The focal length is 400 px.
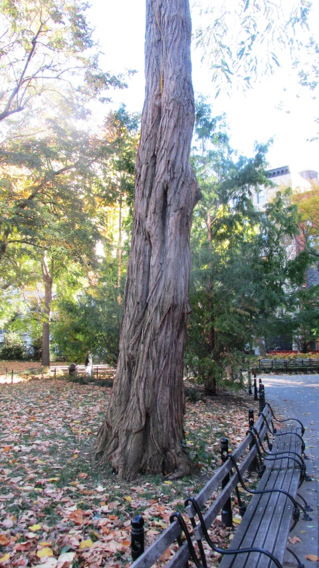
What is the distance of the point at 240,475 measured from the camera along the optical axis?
13.2 ft

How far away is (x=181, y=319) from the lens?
18.5 ft

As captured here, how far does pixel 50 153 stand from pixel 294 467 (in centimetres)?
1275

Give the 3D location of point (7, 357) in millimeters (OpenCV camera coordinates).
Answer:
(-11607, 5638, 30766)

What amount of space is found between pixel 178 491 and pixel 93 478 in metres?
1.11

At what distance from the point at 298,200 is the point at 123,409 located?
78.5 feet

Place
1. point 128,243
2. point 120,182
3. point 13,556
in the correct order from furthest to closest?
point 128,243, point 120,182, point 13,556

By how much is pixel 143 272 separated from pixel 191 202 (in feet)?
4.11

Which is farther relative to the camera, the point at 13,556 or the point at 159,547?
the point at 13,556

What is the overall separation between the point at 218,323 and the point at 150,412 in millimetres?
6119

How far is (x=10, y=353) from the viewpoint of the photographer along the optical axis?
101ft

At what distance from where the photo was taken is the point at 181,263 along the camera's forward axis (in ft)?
18.8

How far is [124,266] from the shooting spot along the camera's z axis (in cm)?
1741

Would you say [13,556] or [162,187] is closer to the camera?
[13,556]

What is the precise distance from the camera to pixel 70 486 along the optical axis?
476cm

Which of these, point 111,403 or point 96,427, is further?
point 96,427

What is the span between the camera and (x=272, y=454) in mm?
5449

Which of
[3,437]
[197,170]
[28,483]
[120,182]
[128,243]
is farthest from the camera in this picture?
[128,243]

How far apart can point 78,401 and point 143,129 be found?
7.58 meters

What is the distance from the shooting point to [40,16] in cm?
1350

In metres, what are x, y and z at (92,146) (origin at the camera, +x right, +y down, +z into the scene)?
(-2.60, -5.32, 15.66)

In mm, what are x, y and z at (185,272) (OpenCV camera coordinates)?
(376, -171, 5766)

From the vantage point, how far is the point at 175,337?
5.59 metres
